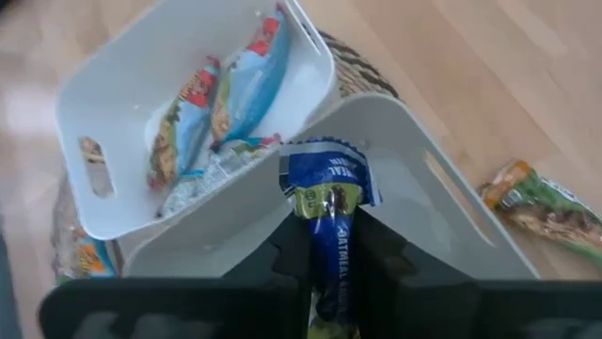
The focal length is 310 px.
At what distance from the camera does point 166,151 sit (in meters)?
0.260

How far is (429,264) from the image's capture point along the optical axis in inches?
2.50

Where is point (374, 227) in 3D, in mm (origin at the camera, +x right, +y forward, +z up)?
(20, 82, -16)

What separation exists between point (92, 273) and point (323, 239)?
0.943ft

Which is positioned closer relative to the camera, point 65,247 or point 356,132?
point 356,132

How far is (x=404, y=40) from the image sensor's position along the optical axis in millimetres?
245

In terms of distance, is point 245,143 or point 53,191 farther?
point 53,191

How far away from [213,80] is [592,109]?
0.275 m

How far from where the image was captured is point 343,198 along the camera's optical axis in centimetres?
8.3

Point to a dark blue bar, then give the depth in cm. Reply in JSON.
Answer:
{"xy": [328, 192], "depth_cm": 8.2}

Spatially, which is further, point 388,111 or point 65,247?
point 65,247

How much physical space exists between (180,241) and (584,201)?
0.892 feet

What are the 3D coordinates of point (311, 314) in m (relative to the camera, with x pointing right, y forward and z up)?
(0.003, 0.082, -0.040)

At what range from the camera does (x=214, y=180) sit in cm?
23.2

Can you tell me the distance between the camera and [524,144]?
20.4 centimetres

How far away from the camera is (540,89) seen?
0.677 ft

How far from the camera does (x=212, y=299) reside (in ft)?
0.110

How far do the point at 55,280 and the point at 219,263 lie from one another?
0.219m
